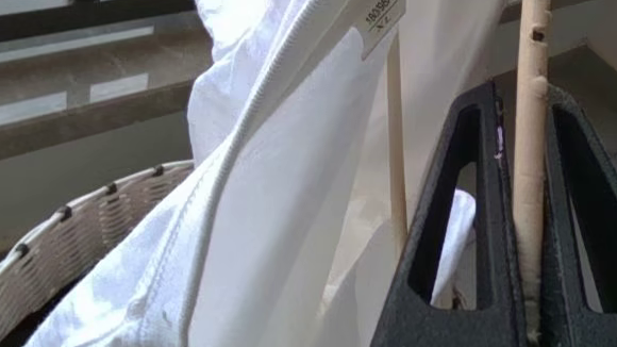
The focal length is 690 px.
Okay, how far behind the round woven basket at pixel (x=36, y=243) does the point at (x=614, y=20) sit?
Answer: around 746 millimeters
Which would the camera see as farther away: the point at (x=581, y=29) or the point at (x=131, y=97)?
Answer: the point at (x=581, y=29)
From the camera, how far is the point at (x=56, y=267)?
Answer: around 593 millimeters
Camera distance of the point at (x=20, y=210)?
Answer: around 797 millimeters
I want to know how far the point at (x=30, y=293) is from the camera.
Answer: around 574 millimeters
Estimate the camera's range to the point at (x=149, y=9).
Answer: around 795 millimeters
